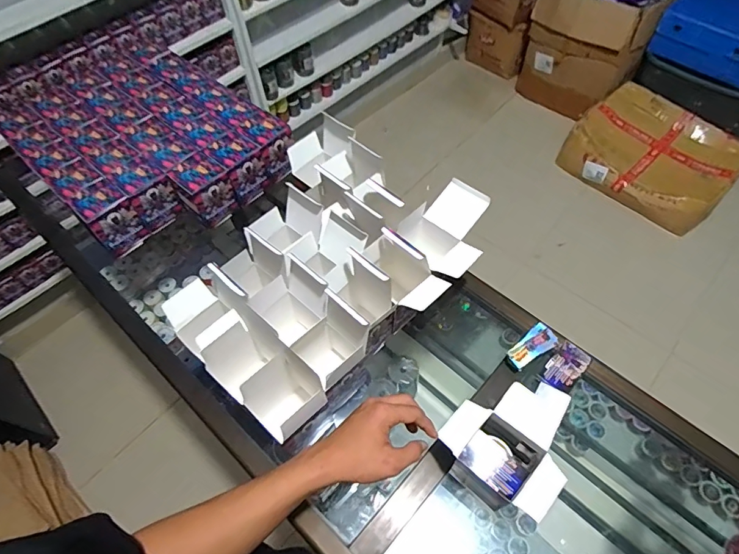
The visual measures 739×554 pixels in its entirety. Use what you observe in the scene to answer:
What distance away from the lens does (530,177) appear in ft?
6.923

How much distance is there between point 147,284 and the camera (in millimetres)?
981

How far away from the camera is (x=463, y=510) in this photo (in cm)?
99.6

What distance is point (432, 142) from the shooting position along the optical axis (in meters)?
2.173

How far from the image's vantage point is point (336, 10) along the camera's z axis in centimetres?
170.9

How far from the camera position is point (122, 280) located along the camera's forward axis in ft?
3.213

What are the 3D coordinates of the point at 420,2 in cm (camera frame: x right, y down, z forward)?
(23.1, -123.0, 203.7)

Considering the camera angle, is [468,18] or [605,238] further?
[468,18]

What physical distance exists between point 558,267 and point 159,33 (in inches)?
65.68

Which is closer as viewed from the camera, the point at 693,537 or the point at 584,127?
the point at 693,537

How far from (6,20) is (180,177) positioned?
0.861 meters

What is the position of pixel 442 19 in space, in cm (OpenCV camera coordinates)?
(35.3, -124.8, 219.7)

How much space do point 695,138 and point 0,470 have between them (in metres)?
2.825

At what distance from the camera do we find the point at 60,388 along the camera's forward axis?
1.629 meters

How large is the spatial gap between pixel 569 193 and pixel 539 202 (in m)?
0.131

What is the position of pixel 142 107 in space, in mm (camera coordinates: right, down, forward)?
(-425, -317, 840)

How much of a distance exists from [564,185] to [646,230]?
15.56 inches

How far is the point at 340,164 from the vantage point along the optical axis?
0.710 meters

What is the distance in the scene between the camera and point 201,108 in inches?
32.60

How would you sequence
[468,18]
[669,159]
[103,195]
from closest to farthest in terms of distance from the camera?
[103,195] < [669,159] < [468,18]

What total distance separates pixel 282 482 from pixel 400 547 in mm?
685

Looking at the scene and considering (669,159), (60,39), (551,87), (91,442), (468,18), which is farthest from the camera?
(468,18)

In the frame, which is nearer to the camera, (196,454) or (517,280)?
(196,454)
